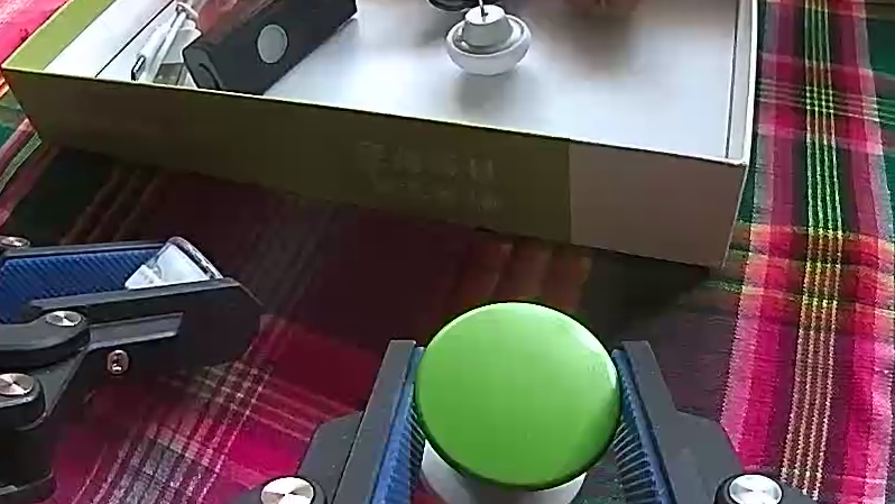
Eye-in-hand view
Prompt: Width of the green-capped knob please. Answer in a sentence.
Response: That'd be about 33 millimetres.

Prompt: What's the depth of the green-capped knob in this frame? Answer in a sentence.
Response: Its depth is about 107 millimetres.

